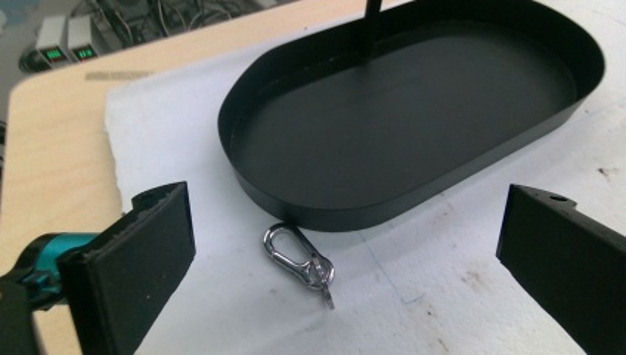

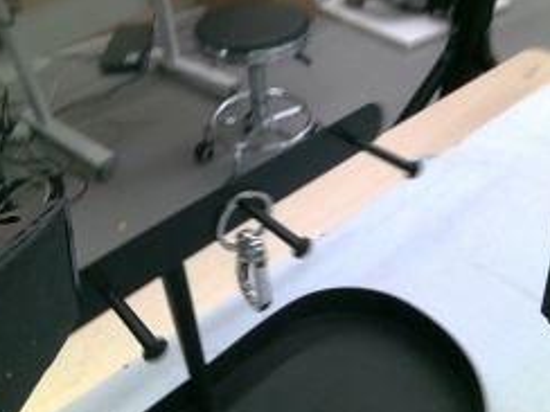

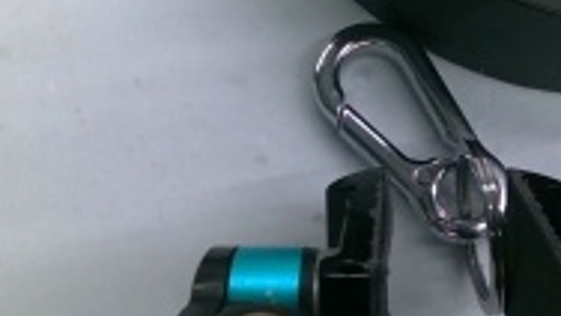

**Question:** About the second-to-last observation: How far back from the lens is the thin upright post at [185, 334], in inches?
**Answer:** approx. 10.0 in

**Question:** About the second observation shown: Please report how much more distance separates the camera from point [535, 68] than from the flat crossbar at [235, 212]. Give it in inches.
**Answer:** approx. 18.8 in

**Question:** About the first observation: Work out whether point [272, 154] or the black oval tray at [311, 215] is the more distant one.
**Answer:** point [272, 154]

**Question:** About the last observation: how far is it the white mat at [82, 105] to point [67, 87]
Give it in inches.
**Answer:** approx. 0.2 in

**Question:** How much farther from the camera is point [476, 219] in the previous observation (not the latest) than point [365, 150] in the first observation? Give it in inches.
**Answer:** 8.7 in

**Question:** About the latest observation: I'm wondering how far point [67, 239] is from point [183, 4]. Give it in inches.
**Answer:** approx. 2.0 in

